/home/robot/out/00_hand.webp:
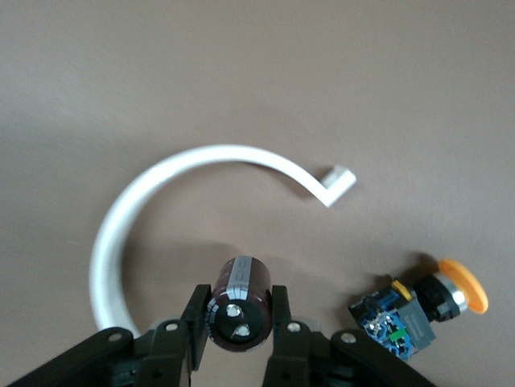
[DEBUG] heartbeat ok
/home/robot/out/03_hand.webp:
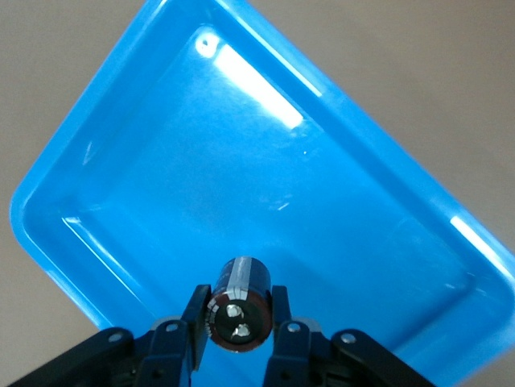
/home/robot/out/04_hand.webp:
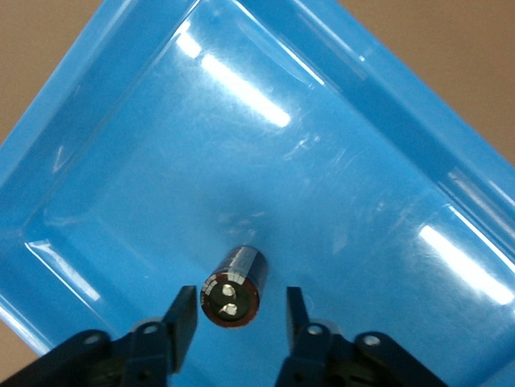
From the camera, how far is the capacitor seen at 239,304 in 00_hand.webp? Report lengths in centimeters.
Close to 13.1 centimeters.

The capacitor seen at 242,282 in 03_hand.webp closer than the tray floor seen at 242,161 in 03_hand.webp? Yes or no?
Yes

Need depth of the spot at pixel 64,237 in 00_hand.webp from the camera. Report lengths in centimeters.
Estimated at 19.6 centimeters.

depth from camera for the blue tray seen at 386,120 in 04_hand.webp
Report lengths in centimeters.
About 16.8 centimeters.

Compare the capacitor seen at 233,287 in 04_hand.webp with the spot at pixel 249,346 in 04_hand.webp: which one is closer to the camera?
the capacitor seen at 233,287 in 04_hand.webp

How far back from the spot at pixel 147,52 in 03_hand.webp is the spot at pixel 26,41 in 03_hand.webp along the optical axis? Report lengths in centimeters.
Close to 3.9 centimeters.

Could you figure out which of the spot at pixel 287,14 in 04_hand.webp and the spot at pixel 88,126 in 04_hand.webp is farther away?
It would be the spot at pixel 88,126 in 04_hand.webp.

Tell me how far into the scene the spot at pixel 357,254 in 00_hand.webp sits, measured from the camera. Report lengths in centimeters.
21.6 centimeters, roughly.

